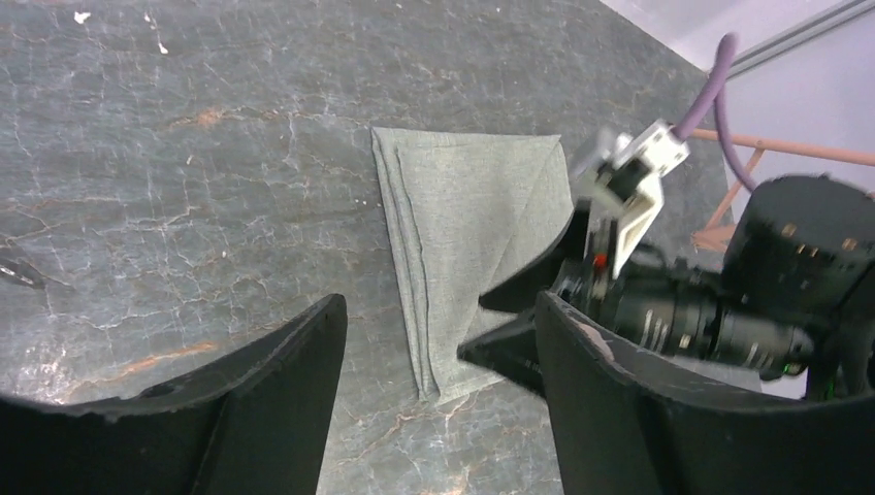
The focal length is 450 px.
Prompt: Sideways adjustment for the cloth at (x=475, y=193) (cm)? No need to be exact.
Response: right by 4 cm

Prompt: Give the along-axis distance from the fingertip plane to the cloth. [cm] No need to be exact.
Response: 26 cm

